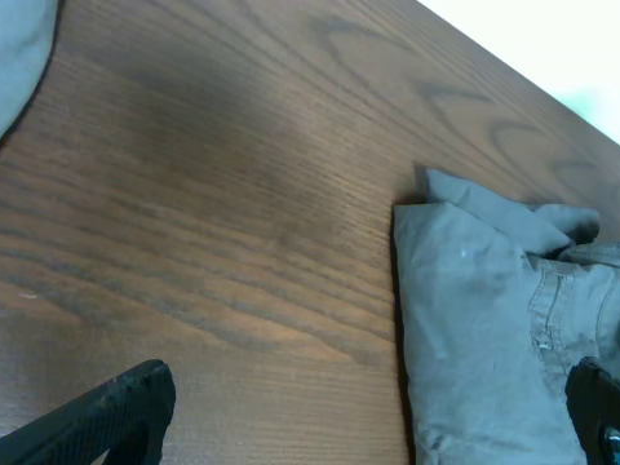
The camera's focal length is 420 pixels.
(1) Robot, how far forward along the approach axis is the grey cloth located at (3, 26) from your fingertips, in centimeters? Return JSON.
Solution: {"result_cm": 15.4}
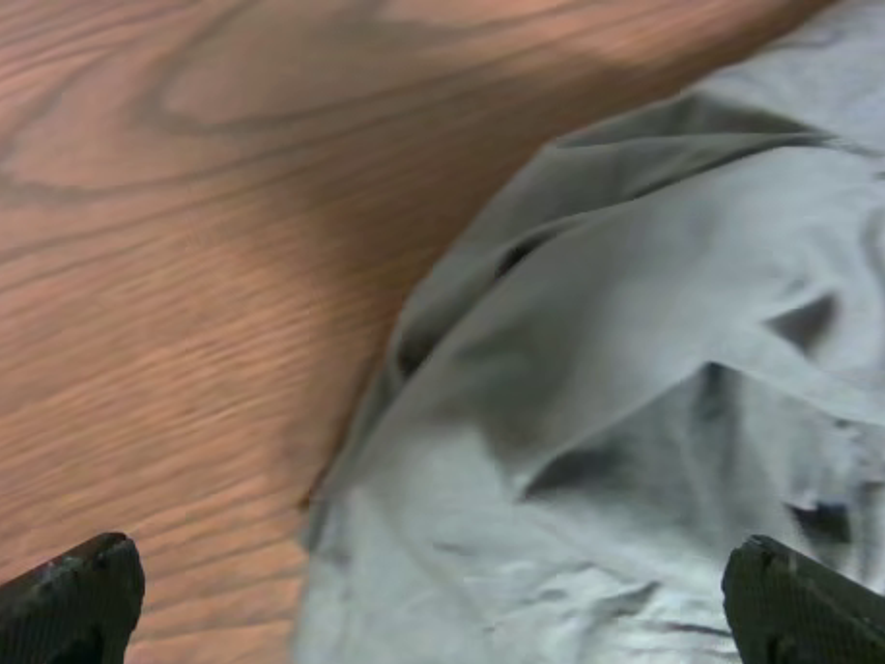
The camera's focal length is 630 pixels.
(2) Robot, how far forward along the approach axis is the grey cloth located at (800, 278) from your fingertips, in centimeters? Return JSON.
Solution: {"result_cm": 9.3}
